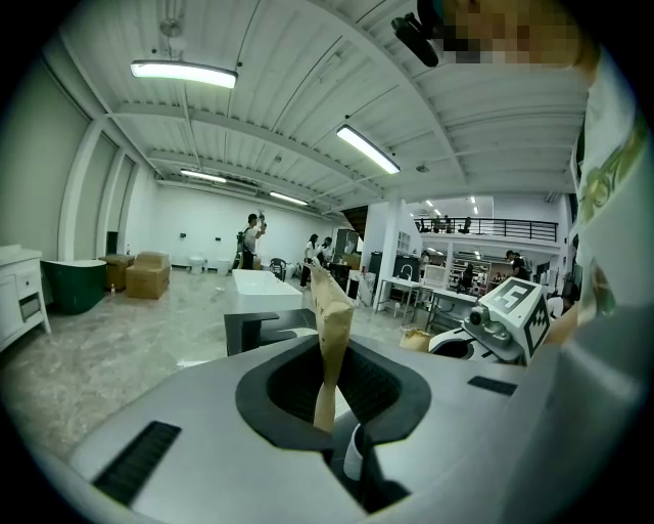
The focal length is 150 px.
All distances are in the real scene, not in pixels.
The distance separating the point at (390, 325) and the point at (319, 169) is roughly 3.75 m.
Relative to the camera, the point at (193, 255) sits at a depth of 3.96 m.
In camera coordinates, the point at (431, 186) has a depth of 2.91 m.
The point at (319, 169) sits 3.33 m from the camera.
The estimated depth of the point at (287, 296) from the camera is 1.84 m.
